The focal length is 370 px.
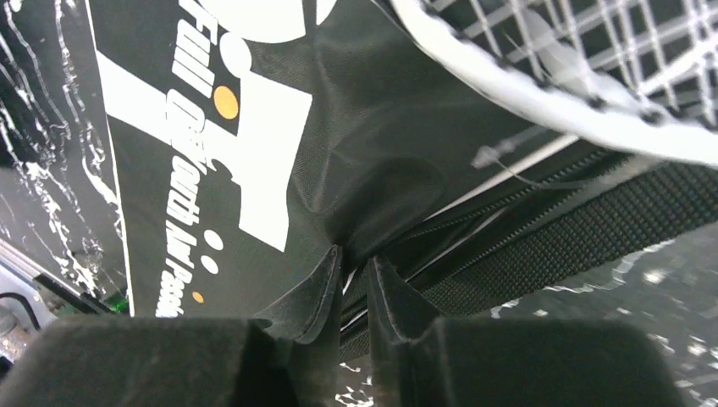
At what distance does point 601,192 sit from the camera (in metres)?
0.11

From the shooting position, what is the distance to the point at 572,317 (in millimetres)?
132

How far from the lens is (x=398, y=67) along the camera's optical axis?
0.353 feet

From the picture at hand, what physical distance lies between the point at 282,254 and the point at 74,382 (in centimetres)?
15.5

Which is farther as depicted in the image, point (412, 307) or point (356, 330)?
point (356, 330)

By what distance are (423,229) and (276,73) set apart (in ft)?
0.25

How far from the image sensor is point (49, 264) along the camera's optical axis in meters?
0.38

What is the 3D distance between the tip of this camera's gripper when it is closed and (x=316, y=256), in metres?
0.03

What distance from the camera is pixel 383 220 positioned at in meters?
0.14

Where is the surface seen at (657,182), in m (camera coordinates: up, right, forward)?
(0.007, 0.082, 0.100)

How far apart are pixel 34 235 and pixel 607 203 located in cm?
45.9

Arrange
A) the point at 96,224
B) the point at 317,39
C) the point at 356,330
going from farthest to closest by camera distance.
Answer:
the point at 96,224, the point at 356,330, the point at 317,39

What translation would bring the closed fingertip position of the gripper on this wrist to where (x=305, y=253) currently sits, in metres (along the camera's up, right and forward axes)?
(-0.002, -0.024, 0.026)

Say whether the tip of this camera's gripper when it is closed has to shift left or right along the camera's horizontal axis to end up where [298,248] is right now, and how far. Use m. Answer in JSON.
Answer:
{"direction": "left", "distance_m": 0.028}

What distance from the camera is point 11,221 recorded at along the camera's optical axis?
362mm

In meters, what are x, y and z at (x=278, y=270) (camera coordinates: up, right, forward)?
(-0.034, -0.043, 0.194)

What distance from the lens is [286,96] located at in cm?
13.1

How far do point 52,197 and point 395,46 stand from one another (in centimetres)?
31.4

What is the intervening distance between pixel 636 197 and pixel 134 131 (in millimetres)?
212

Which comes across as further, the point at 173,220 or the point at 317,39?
the point at 173,220

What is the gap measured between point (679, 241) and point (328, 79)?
116mm

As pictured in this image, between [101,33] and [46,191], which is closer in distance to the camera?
[101,33]

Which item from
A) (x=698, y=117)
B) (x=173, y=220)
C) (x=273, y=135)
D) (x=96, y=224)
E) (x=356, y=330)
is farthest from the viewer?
(x=96, y=224)

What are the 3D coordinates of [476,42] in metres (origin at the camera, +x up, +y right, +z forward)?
(0.043, 0.031, 0.095)

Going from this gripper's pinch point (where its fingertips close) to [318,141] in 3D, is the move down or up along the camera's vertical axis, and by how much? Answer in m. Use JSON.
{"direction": "up", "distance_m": 0.044}

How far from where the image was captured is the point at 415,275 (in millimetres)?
155

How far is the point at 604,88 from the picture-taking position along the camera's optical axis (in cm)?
8.9
